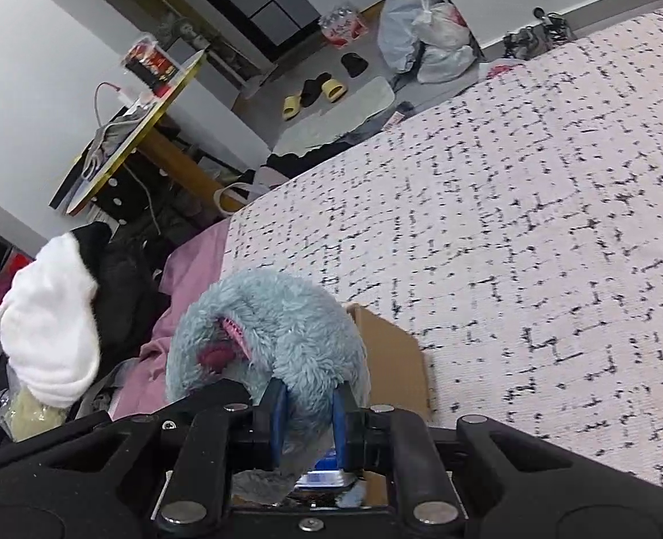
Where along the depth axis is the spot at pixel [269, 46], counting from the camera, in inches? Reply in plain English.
That's 120.9 inches.

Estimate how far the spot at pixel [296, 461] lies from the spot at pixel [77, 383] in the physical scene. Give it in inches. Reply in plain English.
Around 30.6 inches, point to point.

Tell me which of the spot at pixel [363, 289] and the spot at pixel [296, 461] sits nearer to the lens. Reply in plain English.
The spot at pixel [296, 461], by the look of it.

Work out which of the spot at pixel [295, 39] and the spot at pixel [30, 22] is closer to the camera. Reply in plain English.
The spot at pixel [30, 22], I think.

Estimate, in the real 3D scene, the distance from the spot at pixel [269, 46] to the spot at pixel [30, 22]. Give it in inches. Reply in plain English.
The distance is about 84.2 inches.

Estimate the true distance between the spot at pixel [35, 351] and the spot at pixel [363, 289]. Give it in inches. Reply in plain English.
Roughly 27.6 inches in a straight line.

